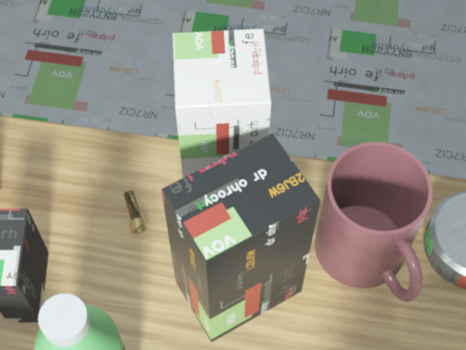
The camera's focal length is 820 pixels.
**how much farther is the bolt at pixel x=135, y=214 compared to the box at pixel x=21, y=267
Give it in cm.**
10.4 cm.

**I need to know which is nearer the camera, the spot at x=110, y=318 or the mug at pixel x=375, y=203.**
The spot at x=110, y=318.

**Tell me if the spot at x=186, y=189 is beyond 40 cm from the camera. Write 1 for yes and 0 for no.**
1

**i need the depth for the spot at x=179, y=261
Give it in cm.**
64.7 cm.

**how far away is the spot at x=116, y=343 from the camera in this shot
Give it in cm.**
55.9 cm.

